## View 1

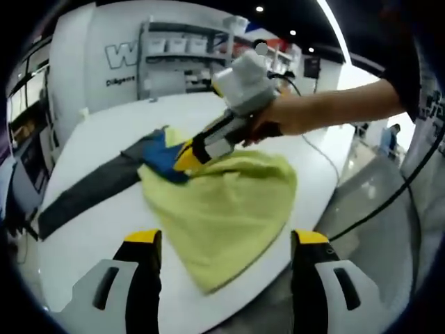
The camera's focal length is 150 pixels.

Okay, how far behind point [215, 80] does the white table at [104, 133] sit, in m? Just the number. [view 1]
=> 0.266
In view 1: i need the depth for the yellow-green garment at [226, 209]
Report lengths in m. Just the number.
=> 0.238
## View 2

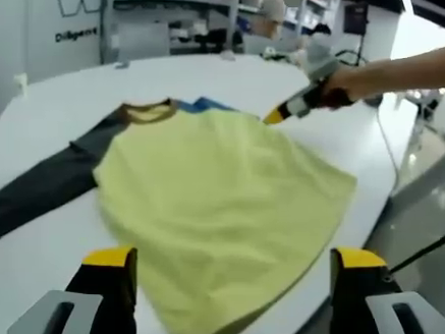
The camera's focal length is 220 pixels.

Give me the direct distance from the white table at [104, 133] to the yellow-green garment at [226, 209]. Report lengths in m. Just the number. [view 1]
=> 0.558
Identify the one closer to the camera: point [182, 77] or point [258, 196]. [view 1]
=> point [258, 196]
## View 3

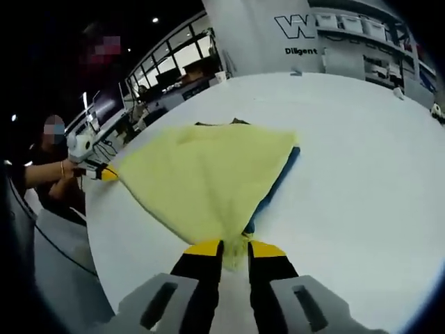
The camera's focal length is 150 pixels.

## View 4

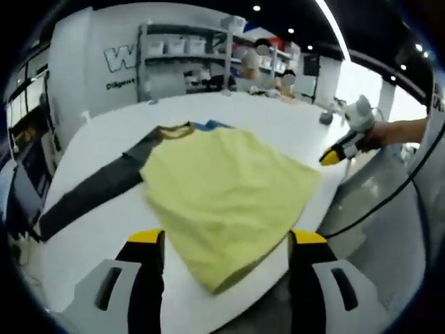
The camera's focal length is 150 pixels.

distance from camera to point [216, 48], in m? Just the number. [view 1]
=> 2.408
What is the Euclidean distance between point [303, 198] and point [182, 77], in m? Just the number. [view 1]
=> 2.067
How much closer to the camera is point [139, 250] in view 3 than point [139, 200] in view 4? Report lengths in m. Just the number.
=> 0.070
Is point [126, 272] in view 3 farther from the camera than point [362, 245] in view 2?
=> No.
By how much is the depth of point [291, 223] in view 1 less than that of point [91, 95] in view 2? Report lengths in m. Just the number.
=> 0.312
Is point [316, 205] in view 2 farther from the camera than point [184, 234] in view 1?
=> Yes.
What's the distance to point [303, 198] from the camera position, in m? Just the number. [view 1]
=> 0.282
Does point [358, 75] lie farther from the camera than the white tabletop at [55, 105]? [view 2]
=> No.
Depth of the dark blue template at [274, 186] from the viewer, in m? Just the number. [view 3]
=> 0.178
